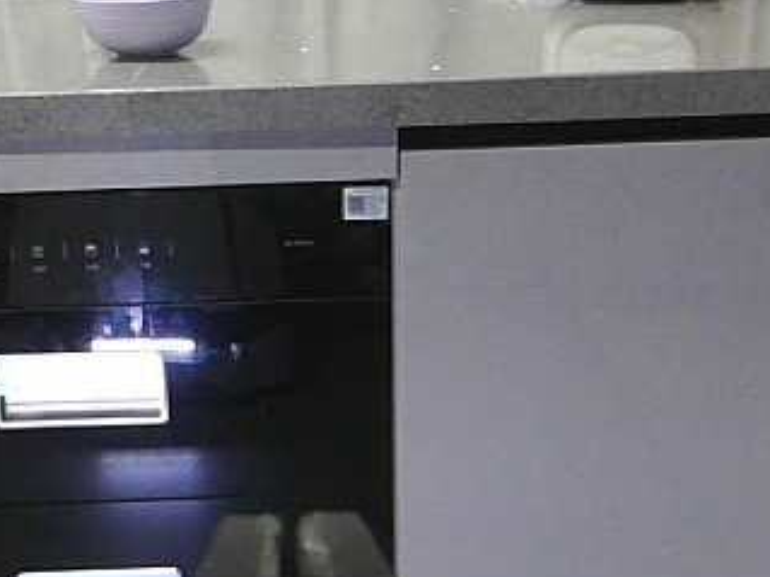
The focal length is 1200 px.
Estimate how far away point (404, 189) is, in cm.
104.4
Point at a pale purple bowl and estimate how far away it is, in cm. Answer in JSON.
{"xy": [141, 18], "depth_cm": 108.5}
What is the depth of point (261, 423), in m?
1.136
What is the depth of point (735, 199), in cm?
105.9
